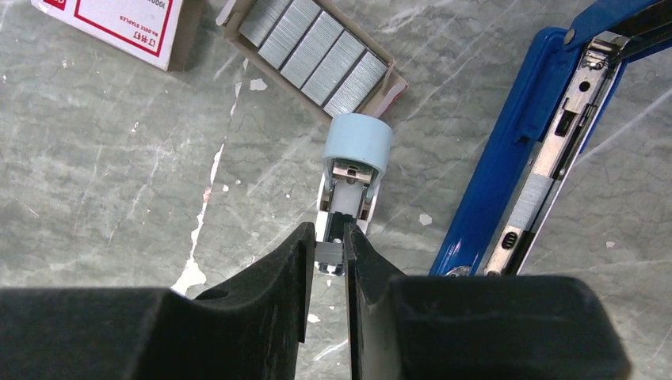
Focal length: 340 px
Prompt: distance from camera to the blue stapler @ column 539, row 150?
Response: 14.4 cm

Prompt: What's the distance to the light-blue round cap @ column 357, row 150 from the camera position?
Response: 10.8 cm

Prompt: Is it pixel column 345, row 94 or pixel column 532, row 268 that's farther from the camera?
Response: pixel column 532, row 268

Prompt: what is distance of pixel column 85, row 250 to the camera
Response: 21.8 cm

Prompt: What's nearer the camera in this picture, pixel column 250, row 218 or pixel column 289, row 75?
Response: pixel column 289, row 75

Prompt: At what distance from the camera does pixel column 426, row 104 appear?
Response: 16.9 cm

Prompt: i need the depth for pixel column 184, row 33
Response: 16.0 cm

